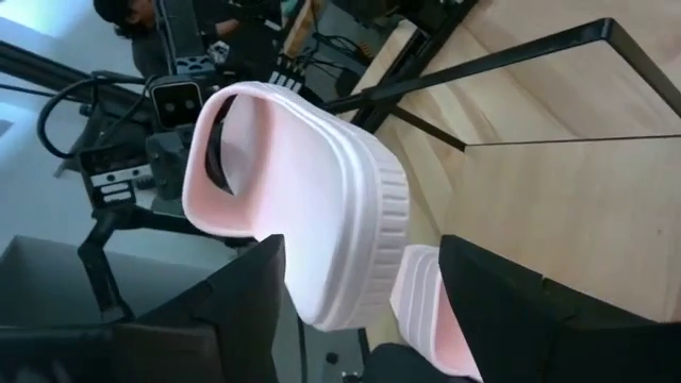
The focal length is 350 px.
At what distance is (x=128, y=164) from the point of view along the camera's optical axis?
1.003ft

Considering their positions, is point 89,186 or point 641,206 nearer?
point 641,206

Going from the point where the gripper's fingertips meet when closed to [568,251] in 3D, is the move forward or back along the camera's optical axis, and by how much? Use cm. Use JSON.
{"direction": "forward", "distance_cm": 15.9}

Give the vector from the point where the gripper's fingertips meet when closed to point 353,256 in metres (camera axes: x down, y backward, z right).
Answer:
(0.005, -0.010, -0.006)

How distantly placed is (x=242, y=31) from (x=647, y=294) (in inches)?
73.57

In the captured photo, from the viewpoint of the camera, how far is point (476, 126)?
1.472 feet

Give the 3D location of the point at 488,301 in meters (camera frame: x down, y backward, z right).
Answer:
(0.026, -0.079, 0.034)

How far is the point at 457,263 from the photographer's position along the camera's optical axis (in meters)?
0.10

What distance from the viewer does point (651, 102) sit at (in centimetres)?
28.7

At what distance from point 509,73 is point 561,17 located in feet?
0.25

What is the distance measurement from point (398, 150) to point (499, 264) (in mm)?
512

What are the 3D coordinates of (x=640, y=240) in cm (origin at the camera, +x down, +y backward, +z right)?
(3.5, -23.1, 20.3)

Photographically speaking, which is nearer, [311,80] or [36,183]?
[311,80]

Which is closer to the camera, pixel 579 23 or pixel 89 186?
pixel 89 186

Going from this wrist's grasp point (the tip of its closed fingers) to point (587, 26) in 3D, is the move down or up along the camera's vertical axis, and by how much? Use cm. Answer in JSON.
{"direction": "up", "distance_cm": 9.5}

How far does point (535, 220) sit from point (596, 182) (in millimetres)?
54

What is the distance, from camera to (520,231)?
1.009 ft

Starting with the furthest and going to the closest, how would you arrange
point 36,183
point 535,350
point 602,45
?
point 36,183 → point 602,45 → point 535,350

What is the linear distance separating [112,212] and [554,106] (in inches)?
17.86

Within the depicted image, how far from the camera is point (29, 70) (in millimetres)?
504

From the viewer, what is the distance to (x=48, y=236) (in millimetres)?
3253

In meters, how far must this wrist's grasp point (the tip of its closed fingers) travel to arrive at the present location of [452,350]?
0.21

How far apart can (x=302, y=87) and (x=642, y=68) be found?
1.75 metres

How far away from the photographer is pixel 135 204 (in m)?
0.32

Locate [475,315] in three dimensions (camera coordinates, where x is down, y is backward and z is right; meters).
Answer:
(0.032, -0.086, 0.034)

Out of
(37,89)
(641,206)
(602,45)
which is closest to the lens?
(641,206)

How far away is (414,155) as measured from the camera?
0.54 m
